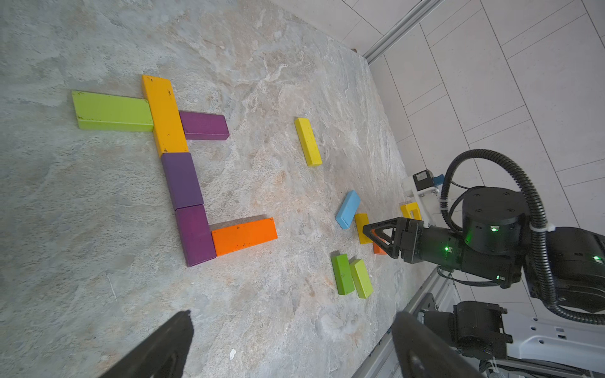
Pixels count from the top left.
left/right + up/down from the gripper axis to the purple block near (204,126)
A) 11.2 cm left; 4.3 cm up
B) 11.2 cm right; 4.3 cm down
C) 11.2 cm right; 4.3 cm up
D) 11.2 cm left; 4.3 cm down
A

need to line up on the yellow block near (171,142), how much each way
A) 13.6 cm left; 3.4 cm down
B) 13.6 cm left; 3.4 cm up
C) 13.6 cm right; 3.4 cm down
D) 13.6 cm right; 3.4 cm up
B

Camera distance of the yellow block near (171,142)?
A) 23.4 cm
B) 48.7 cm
A

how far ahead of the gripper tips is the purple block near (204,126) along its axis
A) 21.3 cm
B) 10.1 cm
A

